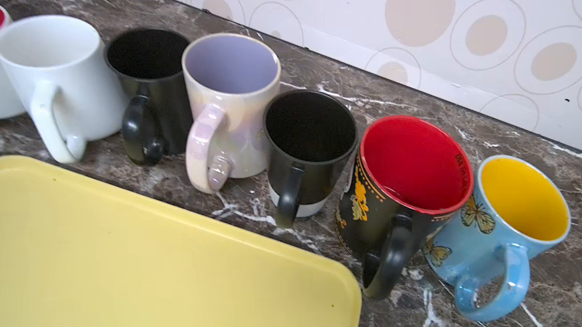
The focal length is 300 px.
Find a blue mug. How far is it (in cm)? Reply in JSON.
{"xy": [532, 210], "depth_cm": 28.2}
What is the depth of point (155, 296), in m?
0.259
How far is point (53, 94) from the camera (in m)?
0.267
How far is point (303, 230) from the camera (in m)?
0.326
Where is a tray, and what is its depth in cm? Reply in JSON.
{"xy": [62, 275], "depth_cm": 25.4}
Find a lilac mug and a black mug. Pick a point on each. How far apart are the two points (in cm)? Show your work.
Lilac mug: at (231, 66), depth: about 30.9 cm
Black mug: at (145, 53), depth: about 31.7 cm
Difference in the image plane: about 9.6 cm
Depth difference = 31.7 - 30.9 = 0.8 cm
Straight-line distance = sqrt(difference in the image plane^2 + depth difference^2) = sqrt(9.6^2 + 0.8^2) = 9.6 cm
